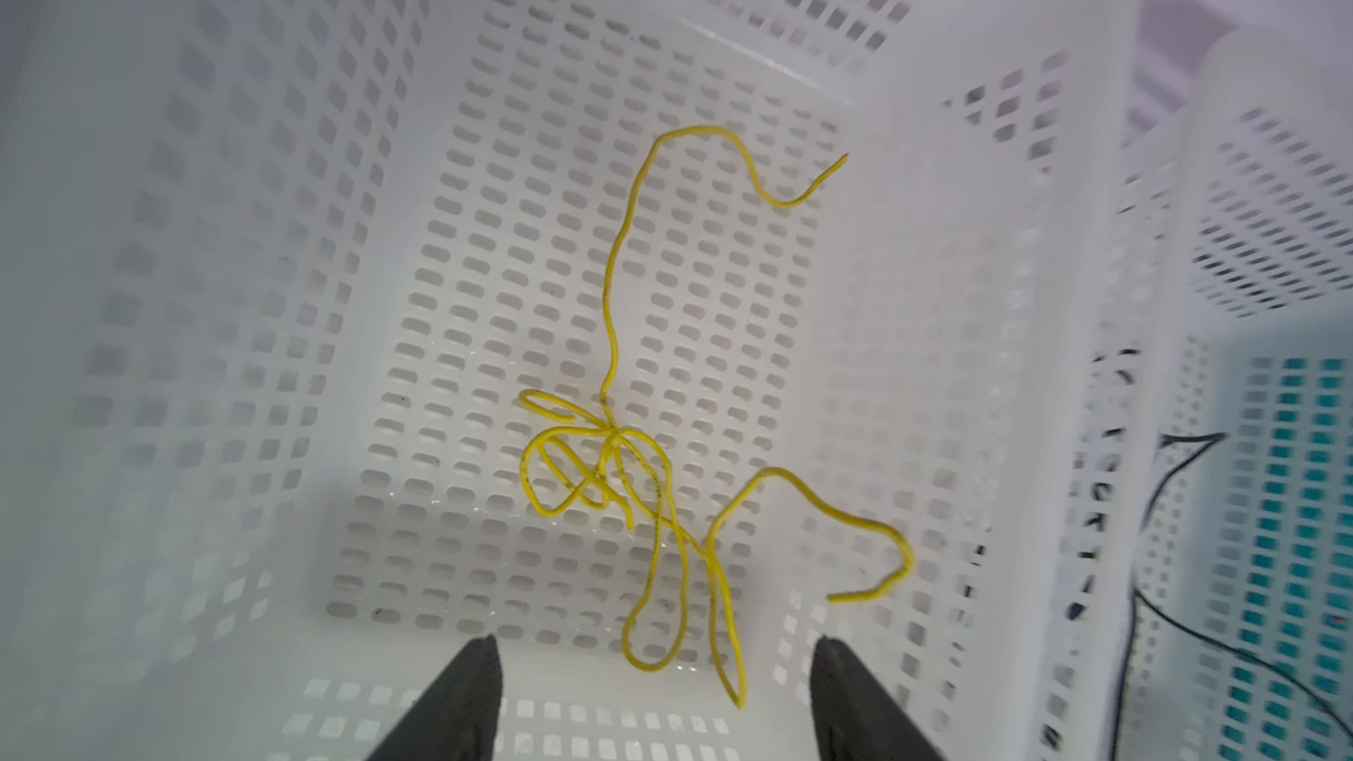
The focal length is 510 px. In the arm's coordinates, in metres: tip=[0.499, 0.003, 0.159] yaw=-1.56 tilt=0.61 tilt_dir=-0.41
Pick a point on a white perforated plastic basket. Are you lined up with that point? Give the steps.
White perforated plastic basket: at (320, 152)
Spot straight below the gripper: (573, 537)
Offset right in the picture: about -0.084 m
Offset up in the picture: about 0.122 m
Picture right, in the arm's axes = (cos(yaw), sin(yaw)) = (cos(-1.56), sin(-1.56)) = (0.011, -1.000)
Picture up, in the arm's axes = (-sin(yaw), cos(yaw)) = (1.000, 0.011)
Move = offset right * picture right + offset up * picture up = -0.084 * (0.011, -1.000) + 0.122 * (1.000, 0.011) = (0.121, 0.085) m
New position = tip + move = (0.499, 0.003) + (0.121, 0.085) = (0.620, 0.088) m
Length of the move = sqrt(0.121^2 + 0.085^2) = 0.148 m
Lined up (within 0.02 m)? 0.148 >= 0.02, so no
